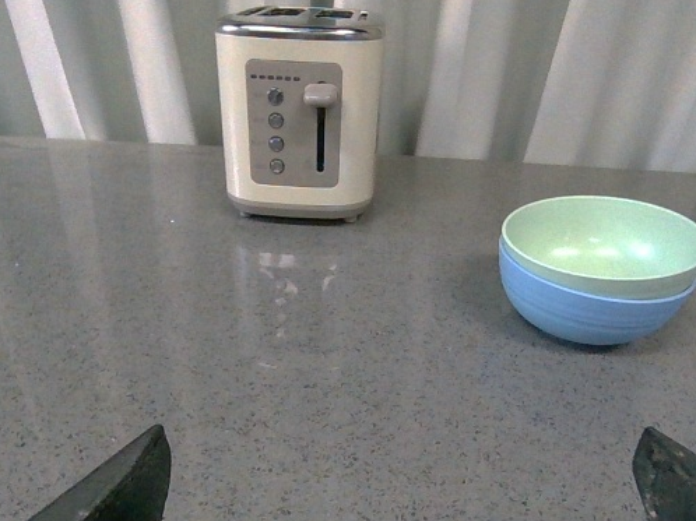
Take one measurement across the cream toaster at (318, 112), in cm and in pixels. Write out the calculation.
Physical size ≈ 14.0 cm
Endpoints: (221, 109), (376, 115)
Size in pixels = √((376 - 221)² + (115 - 109)²) = 155 px
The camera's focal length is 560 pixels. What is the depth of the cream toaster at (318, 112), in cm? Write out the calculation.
Distance from the camera = focal length × physical size / size in pixels = 560 × 14.0 / 155 = 50.6 cm
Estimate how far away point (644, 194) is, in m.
0.702
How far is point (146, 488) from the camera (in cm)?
8.8
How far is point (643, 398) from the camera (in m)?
0.345
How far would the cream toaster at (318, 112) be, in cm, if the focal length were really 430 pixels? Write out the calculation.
Distance from the camera = focal length × physical size / size in pixels = 430 × 14.0 / 155 = 38.8 cm
